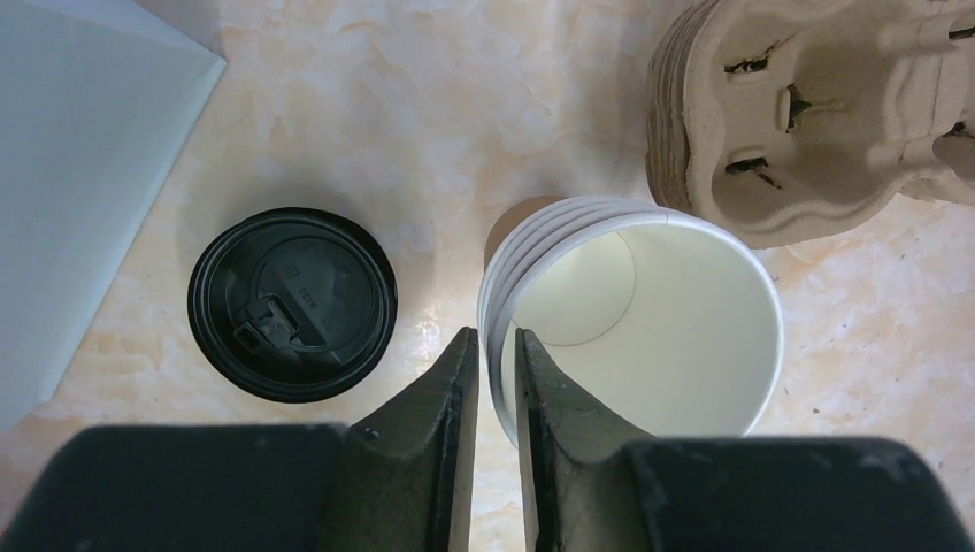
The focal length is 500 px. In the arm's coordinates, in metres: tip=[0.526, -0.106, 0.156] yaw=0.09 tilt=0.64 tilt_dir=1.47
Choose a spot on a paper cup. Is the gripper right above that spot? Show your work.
Paper cup: pixel (640, 293)
Going straight down, the gripper lands at: (463, 255)
Offset right in the image ≈ 0.064 m
Offset up in the image ≈ 0.000 m
Image right, in the arm's axes = (cos(yaw), sin(yaw)) = (cos(0.09), sin(0.09)) = (0.996, 0.090)
Image up, in the arm's axes = (-sin(yaw), cos(yaw)) = (-0.090, 0.996)
Move = offset right × image right + offset up × image up = 0.064 × (0.996, 0.090) + 0.000 × (-0.090, 0.996) = (0.064, 0.006) m
Goal = tip + move = (0.526, -0.106) + (0.064, 0.006) = (0.590, -0.100) m
Distance to move = √(0.064² + 0.006²) = 0.064 m
Lined up (within 0.02 m)? 0.064 ≥ 0.02, so no
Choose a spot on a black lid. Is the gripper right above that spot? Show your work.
Black lid: pixel (292, 284)
Going straight down, the gripper lands at: (463, 255)
Offset right in the image ≈ -0.085 m
Offset up in the image ≈ -0.006 m
Image right, in the arm's axes = (cos(yaw), sin(yaw)) = (cos(0.09), sin(0.09)) = (0.996, 0.090)
Image up, in the arm's axes = (-sin(yaw), cos(yaw)) = (-0.090, 0.996)
Move = offset right × image right + offset up × image up = -0.085 × (0.996, 0.090) + (-0.006) × (-0.090, 0.996) = (-0.084, -0.014) m
Goal = tip + move = (0.526, -0.106) + (-0.084, -0.014) = (0.442, -0.120) m
Distance to move = √((-0.084)² + (-0.014)²) = 0.085 m
Lined up (within 0.02 m)? 0.085 ≥ 0.02, so no
